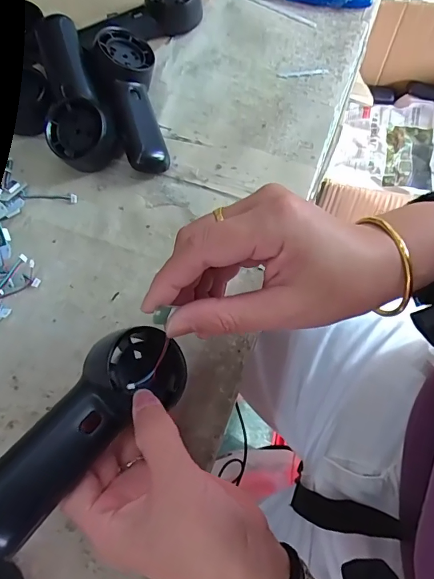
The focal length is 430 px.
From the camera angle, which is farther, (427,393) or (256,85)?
(256,85)

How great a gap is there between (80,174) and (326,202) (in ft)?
1.213

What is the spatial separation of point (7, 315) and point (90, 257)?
8.5 centimetres

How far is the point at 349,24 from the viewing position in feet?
1.524

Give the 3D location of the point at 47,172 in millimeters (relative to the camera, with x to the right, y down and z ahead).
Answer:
(-163, -113, 412)

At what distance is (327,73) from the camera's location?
0.442m

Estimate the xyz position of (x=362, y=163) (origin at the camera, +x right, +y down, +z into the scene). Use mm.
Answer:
(286, -247, 837)

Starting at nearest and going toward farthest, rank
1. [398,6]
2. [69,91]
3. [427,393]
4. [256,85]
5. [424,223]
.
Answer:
[424,223], [427,393], [69,91], [256,85], [398,6]

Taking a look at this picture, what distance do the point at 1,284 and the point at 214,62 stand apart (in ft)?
1.022

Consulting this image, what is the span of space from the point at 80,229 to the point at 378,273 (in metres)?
0.271

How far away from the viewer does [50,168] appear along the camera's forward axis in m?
0.412

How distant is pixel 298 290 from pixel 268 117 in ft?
0.875

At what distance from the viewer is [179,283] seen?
0.226 metres

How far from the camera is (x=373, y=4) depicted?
46.7 centimetres

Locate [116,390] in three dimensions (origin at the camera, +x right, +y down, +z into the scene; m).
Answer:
(-0.061, 0.062, 0.261)

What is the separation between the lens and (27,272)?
376 millimetres

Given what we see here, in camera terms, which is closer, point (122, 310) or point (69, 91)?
point (122, 310)

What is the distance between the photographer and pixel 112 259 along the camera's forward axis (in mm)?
381

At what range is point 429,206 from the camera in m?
0.276

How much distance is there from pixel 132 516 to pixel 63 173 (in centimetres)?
31.4

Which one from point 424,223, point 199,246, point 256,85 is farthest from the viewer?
point 256,85

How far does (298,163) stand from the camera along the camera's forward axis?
0.407 m

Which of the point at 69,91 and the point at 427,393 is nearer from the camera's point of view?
the point at 427,393
